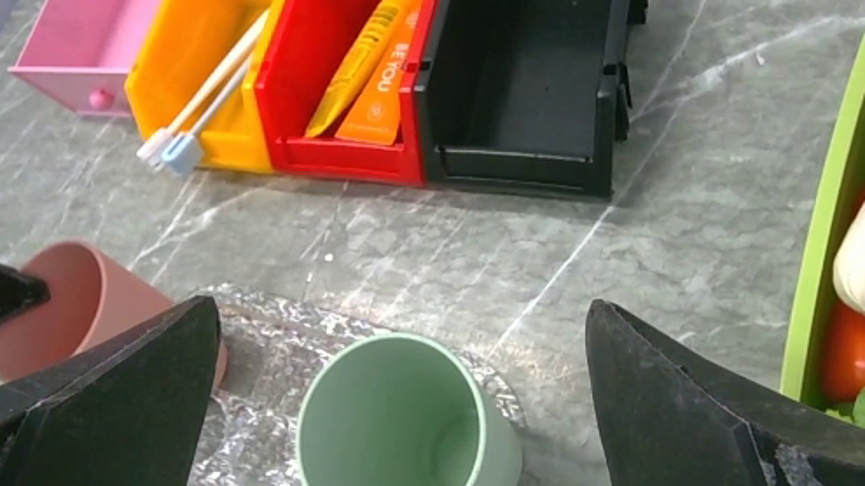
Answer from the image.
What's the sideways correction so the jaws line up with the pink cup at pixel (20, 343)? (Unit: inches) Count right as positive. -9.2
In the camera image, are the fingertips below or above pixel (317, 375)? above
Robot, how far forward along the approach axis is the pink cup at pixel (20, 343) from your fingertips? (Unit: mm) 123
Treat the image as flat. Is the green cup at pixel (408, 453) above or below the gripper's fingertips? below
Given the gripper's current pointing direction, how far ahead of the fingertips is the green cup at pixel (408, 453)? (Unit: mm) 69
